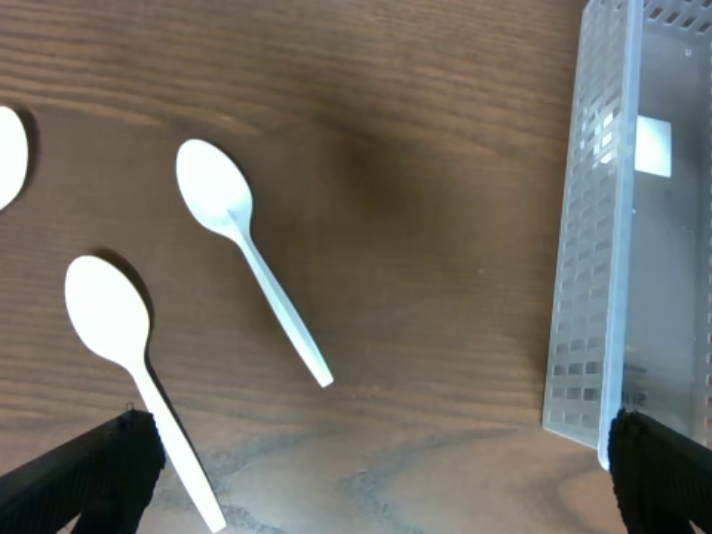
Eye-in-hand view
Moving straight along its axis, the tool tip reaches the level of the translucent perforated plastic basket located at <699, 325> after eight inches.
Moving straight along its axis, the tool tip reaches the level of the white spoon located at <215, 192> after nine inches.
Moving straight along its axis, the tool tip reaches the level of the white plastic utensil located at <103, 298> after seven inches.
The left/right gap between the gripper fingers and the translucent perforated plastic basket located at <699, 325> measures nine inches to the right.
